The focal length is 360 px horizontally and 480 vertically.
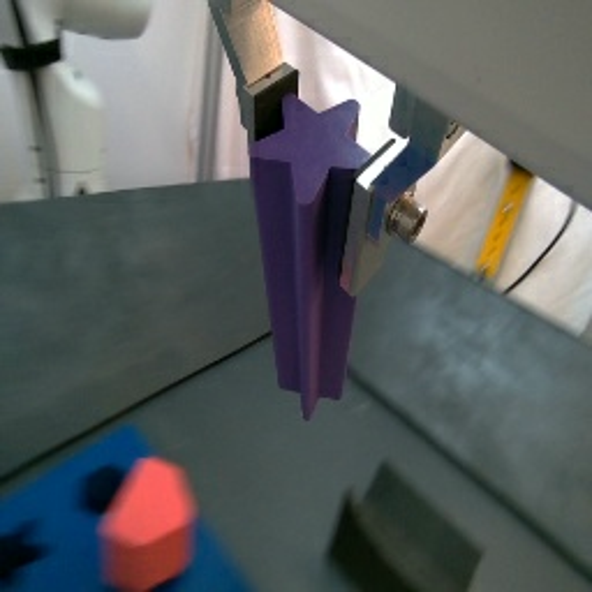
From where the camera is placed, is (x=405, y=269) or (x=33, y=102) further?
(x=405, y=269)

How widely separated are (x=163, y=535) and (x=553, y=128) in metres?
0.266

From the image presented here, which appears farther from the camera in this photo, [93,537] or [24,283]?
[24,283]

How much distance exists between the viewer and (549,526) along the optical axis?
439 mm

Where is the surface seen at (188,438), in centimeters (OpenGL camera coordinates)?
(-12.1, -12.6, -43.5)

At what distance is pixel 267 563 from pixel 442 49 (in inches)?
14.48

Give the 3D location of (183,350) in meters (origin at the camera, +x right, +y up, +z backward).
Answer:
(-0.145, -0.054, -0.500)

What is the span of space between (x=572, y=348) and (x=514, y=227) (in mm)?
183

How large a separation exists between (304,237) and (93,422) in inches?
15.33

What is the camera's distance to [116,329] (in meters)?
0.443

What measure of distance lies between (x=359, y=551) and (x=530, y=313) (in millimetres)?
382

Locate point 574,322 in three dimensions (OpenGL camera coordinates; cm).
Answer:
(45.7, -2.9, -57.3)

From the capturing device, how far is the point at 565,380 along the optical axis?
484mm

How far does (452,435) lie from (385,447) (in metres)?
0.098

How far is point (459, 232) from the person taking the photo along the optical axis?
653 millimetres

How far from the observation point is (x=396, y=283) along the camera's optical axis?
61.1cm

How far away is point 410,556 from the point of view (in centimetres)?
37.9

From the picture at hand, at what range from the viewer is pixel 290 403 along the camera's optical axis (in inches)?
20.29

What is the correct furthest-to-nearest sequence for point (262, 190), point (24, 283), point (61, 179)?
point (61, 179) → point (24, 283) → point (262, 190)

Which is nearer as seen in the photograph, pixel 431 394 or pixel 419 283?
pixel 431 394

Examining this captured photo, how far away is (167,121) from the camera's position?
3.306 ft

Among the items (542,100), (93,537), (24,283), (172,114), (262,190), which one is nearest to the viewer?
(542,100)

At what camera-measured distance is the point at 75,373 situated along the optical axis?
0.403 metres
